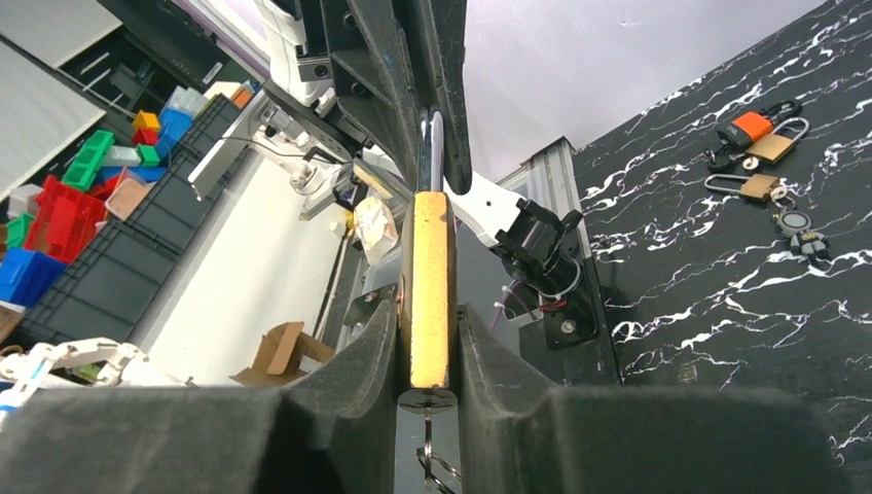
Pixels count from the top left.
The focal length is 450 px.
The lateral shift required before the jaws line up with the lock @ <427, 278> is 0.5 cm to the right.
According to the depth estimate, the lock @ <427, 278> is 10.8 cm from the camera.
